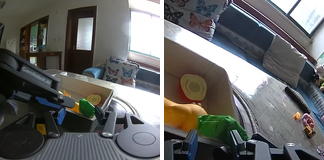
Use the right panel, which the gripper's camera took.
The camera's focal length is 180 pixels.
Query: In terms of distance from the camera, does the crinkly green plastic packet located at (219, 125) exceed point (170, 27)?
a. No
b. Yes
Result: a.
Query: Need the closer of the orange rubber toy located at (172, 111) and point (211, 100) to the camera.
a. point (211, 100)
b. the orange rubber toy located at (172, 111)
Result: b.
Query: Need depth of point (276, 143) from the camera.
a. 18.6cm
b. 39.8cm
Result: b.
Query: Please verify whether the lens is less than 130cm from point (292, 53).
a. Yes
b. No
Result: b.
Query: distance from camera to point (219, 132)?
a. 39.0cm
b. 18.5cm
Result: b.
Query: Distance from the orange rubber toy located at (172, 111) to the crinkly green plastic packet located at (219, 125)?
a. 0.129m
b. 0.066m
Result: b.
